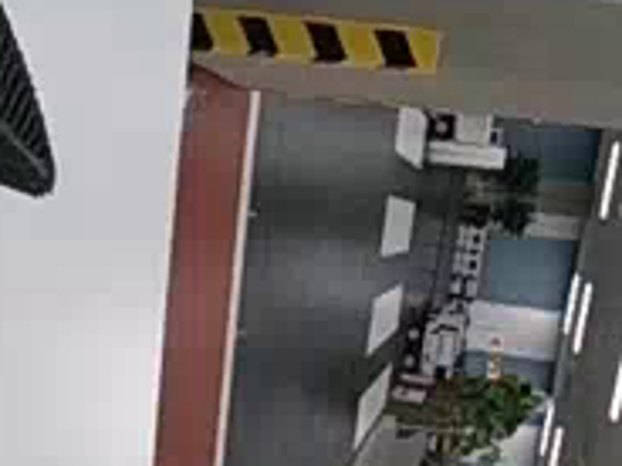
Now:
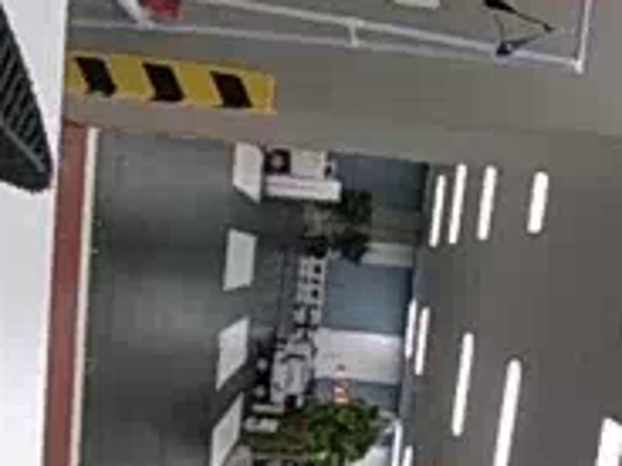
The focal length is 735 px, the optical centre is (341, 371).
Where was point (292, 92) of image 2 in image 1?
[461, 50]
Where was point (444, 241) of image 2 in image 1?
[615, 213]
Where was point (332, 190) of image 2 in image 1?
[497, 158]
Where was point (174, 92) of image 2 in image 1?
[336, 52]
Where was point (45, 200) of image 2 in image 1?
[169, 161]
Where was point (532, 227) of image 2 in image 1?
out of view
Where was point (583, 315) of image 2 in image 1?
out of view
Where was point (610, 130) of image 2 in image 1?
out of view
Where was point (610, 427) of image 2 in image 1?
out of view
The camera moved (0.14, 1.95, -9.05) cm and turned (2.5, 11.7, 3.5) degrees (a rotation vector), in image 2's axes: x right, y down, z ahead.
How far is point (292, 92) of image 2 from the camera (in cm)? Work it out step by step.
Same point in image 1: (461, 50)
Lens distortion: small
With the camera's turn undone = (461, 50) rotated by (-2.5, -11.7, -3.5) degrees = (291, 88)
Disparity in y = 88 - 92 = -4 px, too small to triangulate
Depth: about 201.2 cm
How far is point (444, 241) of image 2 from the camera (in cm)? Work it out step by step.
Same point in image 1: (615, 213)
Lens distortion: small
With the camera's turn undone = (615, 213) rotated by (-2.5, -11.7, -3.5) degrees = (444, 242)
Disparity in y = 242 - 241 = 1 px, too small to triangulate
Depth: about 970.5 cm
